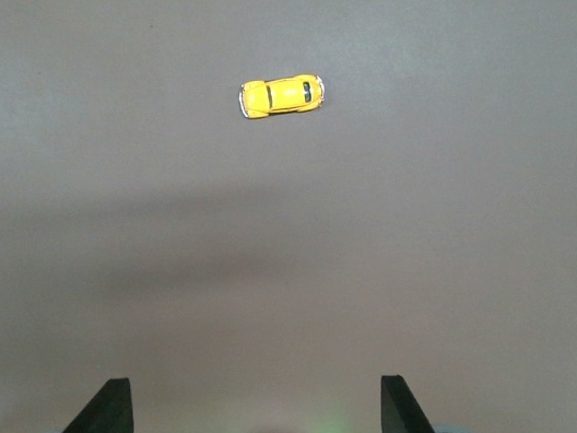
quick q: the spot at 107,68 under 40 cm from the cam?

nope

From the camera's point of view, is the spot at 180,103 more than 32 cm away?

yep

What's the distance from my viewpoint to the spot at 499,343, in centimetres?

67.0

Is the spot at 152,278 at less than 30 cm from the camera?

nope

